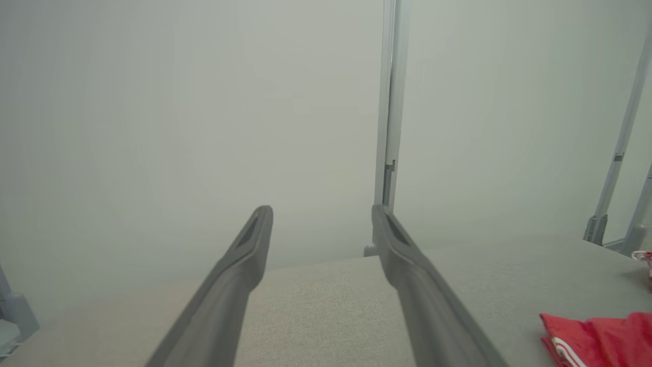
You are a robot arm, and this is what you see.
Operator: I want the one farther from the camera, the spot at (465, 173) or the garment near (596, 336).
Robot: the spot at (465, 173)
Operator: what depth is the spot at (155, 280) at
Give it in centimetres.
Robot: 63.6 centimetres
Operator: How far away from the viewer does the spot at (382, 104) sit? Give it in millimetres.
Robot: 693 millimetres
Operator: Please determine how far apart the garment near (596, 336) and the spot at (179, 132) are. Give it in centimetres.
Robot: 78.0 centimetres
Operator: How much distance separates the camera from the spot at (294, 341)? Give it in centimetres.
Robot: 29.1 centimetres
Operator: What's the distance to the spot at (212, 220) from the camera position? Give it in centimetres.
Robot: 64.5 centimetres
